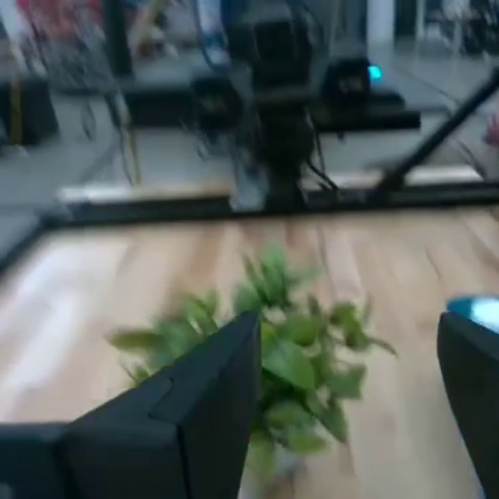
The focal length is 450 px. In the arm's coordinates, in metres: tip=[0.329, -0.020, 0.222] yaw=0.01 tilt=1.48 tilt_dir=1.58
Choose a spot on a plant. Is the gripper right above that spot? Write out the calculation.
Plant: at (311, 380)
Going straight down, the gripper lands: below the image
Gap right in the image ≈ -0.012 m
Gap up in the image ≈ 0.087 m
Image right, in the arm's axes = (cos(yaw), sin(yaw)) = (cos(0.01), sin(0.01)) = (1.000, 0.010)
Image up, in the arm's axes = (-sin(yaw), cos(yaw)) = (-0.010, 1.000)
Move = gap right · image right + gap up · image up = -0.012 · (1.000, 0.010) + 0.087 · (-0.010, 1.000) = (-0.013, 0.087) m
New position = tip + move = (0.329, -0.020) + (-0.013, 0.087) = (0.316, 0.067) m
Length of the move = √((-0.013)² + 0.087²) = 0.088 m
Lined up (within 0.02 m)? 0.088 ≥ 0.02, so no
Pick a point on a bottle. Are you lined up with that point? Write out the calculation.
Bottle: at (495, 316)
Going straight down, the gripper lands: below the image
Gap right in the image ≈ 0.130 m
Gap up in the image ≈ 0.202 m
Image right, in the arm's axes = (cos(yaw), sin(yaw)) = (cos(0.01), sin(0.01)) = (1.000, 0.010)
Image up, in the arm's axes = (-sin(yaw), cos(yaw)) = (-0.010, 1.000)
Move = gap right · image right + gap up · image up = 0.130 · (1.000, 0.010) + 0.202 · (-0.010, 1.000) = (0.128, 0.203) m
New position = tip + move = (0.329, -0.020) + (0.128, 0.203) = (0.457, 0.183) m
Length of the move = √(0.128² + 0.203²) = 0.240 m
Lined up (within 0.02 m)? 0.240 ≥ 0.02, so no
